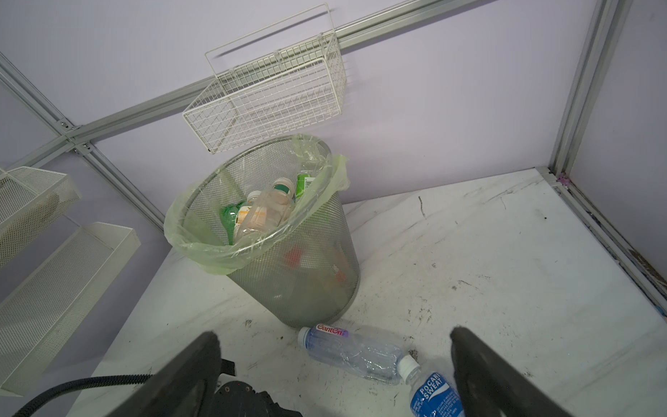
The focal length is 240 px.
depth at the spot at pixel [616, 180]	465 mm
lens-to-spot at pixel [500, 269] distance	460 mm
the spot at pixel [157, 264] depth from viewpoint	838 mm
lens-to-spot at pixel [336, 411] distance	396 mm
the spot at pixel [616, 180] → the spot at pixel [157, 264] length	1232 mm
